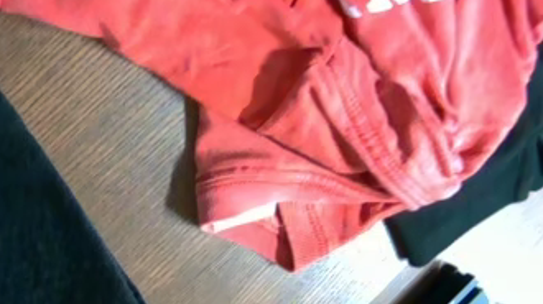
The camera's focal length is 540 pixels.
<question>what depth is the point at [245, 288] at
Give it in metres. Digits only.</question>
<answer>0.284</answer>
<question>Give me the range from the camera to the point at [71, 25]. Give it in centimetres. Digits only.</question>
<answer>19.7</answer>
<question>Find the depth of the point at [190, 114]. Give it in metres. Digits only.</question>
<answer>0.247</answer>
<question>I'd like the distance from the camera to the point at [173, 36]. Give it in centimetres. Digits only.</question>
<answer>21.8</answer>
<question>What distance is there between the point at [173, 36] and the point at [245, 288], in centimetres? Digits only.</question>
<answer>13.9</answer>
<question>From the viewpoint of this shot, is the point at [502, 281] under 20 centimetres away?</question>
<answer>No</answer>
